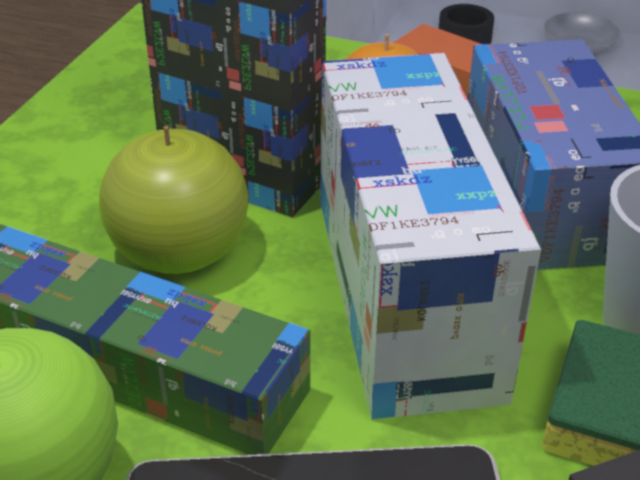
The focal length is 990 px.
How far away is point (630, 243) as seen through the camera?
1.464 ft

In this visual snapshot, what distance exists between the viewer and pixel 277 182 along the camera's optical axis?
555 mm

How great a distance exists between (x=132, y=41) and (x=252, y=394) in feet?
1.310

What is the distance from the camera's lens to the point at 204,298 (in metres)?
0.453

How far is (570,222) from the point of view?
0.513m

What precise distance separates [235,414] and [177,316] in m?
0.054

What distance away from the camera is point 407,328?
416 millimetres

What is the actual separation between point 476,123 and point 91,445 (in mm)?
229

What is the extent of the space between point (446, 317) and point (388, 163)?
76mm

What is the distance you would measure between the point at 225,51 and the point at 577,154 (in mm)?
189

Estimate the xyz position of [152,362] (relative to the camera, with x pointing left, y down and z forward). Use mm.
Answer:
(72, 53, 426)

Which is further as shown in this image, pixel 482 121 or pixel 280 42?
pixel 482 121

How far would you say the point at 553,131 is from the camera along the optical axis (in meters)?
0.514

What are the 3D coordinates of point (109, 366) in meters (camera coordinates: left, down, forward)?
(0.094, 0.057, 0.442)

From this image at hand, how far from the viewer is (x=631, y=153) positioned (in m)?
0.499

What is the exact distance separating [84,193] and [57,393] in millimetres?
232

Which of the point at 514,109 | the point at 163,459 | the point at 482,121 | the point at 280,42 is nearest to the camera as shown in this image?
the point at 163,459

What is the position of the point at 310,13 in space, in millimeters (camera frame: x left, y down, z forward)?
(5, -116, 505)

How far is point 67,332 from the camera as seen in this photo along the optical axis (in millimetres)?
441

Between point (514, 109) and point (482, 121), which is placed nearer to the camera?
point (514, 109)

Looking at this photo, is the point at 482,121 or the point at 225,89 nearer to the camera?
the point at 225,89

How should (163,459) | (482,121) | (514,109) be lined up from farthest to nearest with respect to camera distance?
(482,121) → (514,109) → (163,459)

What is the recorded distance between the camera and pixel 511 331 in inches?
16.78
